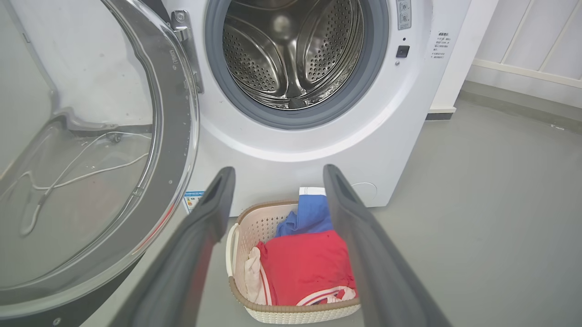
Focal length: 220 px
The spot at pixel (x=393, y=124) lies at roughly 512 mm from the camera.
How much farther the spot at pixel (x=487, y=206) is than the spot at pixel (x=410, y=57) from the camera: 292 mm.
The depth of the spot at pixel (x=499, y=56) is 1373 mm.
